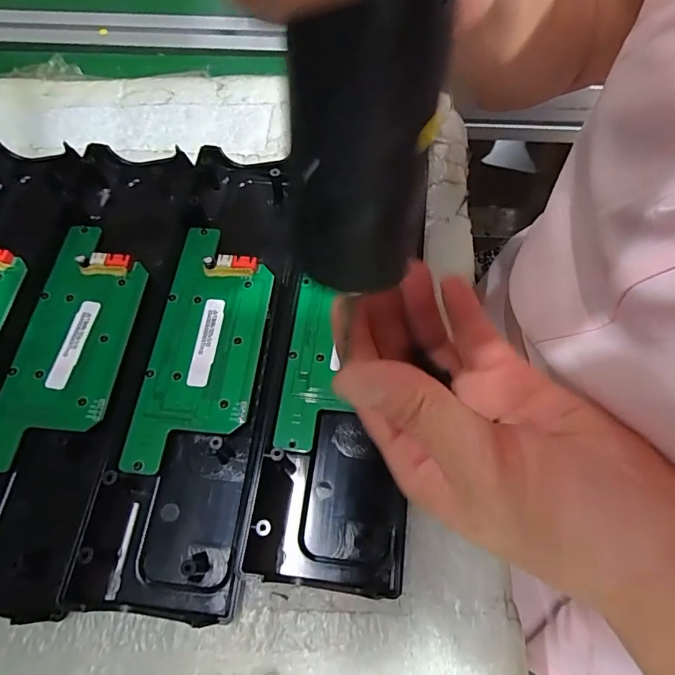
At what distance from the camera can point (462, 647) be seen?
0.19m

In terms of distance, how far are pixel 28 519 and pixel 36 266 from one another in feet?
0.45

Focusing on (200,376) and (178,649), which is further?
(200,376)

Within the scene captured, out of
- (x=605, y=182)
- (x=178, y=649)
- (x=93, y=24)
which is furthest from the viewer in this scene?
(x=93, y=24)

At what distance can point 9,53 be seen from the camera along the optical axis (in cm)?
36.7

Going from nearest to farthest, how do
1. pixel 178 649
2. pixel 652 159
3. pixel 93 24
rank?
pixel 652 159 < pixel 178 649 < pixel 93 24

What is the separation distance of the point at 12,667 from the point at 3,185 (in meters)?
0.26

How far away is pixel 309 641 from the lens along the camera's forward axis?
0.20 meters

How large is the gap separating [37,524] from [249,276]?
0.501 feet

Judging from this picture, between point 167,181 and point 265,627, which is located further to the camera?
point 167,181

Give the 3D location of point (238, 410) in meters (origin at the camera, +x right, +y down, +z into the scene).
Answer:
(-0.048, 0.035, 0.228)

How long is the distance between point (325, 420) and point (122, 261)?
14.0 centimetres

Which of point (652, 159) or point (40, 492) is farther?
point (40, 492)

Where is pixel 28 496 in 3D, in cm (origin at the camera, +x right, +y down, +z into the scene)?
(-14.2, 7.3, 21.7)

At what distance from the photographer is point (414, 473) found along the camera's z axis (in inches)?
6.53

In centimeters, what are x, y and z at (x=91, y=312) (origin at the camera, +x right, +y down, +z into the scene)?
(-13.1, -1.3, 25.0)

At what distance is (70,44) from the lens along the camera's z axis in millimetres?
373

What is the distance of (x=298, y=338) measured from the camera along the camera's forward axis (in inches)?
9.60

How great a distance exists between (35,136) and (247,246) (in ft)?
0.57

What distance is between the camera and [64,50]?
370 mm

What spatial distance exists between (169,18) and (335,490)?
39.4 centimetres

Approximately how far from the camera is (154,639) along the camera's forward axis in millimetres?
197

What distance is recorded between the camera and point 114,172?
0.29 m
